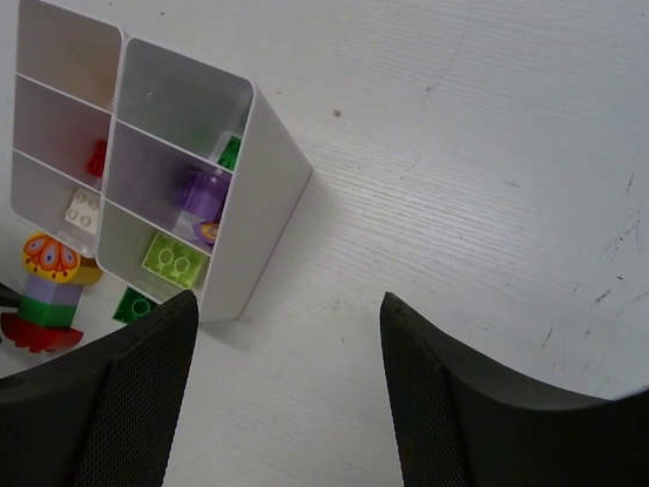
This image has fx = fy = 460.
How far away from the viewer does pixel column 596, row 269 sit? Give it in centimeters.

31.6

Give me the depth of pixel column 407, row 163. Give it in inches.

14.1

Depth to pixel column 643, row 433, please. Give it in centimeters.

4.0

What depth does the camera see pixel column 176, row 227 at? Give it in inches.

15.2

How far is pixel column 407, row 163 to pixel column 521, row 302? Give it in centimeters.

13.0

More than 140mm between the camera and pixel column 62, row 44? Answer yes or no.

Yes

